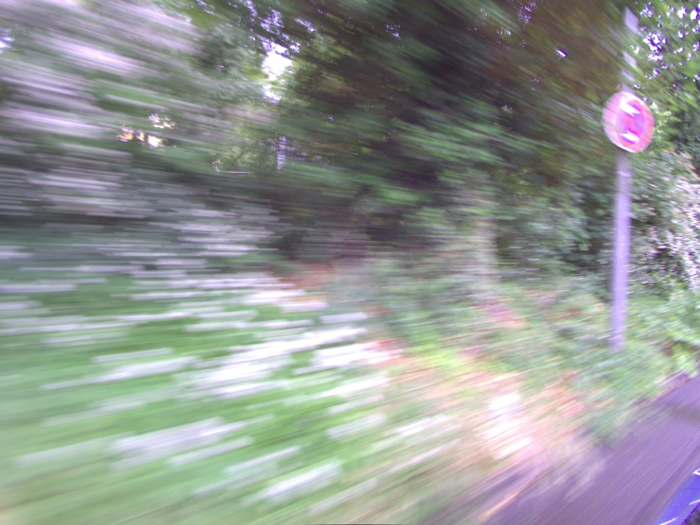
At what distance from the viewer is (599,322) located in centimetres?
624

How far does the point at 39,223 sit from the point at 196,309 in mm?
1705

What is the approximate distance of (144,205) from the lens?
3.72 metres

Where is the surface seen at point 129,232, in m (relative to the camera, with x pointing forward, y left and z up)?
(3.80, 1.90, 0.25)

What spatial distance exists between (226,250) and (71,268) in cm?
117

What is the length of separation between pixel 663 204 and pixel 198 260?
10392mm

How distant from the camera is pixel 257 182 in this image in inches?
167

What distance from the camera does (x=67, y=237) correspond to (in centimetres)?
372

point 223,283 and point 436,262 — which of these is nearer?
point 223,283

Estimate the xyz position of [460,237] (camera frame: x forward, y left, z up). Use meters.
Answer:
(4.65, -1.19, 0.26)

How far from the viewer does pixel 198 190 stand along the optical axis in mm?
4379

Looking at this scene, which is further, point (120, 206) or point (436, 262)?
point (436, 262)

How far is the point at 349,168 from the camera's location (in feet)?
15.5

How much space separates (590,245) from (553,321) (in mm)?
4745

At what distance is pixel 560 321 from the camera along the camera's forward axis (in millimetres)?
5727

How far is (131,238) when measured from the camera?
148 inches

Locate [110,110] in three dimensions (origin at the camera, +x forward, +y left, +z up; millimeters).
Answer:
(2913, 1595, 974)

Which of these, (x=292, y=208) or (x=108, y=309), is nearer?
(x=108, y=309)

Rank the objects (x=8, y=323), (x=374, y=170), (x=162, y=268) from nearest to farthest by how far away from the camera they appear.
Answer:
(x=8, y=323) → (x=162, y=268) → (x=374, y=170)

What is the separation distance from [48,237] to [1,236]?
528 mm

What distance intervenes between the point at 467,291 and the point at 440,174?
4.00 ft

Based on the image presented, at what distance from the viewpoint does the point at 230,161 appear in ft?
15.9

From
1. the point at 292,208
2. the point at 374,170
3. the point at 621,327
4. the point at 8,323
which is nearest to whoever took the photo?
the point at 8,323
